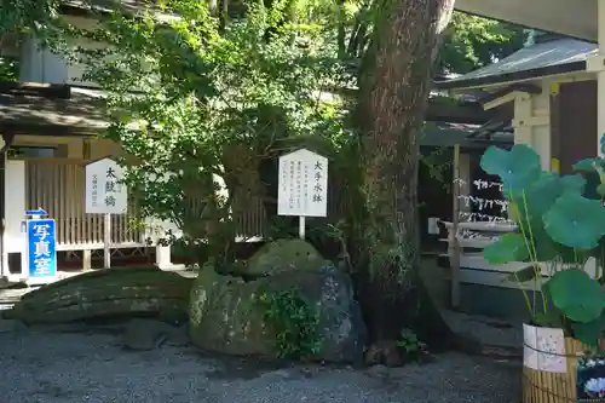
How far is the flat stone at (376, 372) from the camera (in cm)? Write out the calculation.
Edge pixels: (366, 370), (389, 373)
Actual span: about 21.6 cm
Span in pixels = sqrt((389 - 366)^2 + (373 - 370)^2) = 23 px
Focal length: about 690 px
Distance from the camera = focal length * actual span / span in pixels = 690 * 21.6 / 23 = 648.0 cm
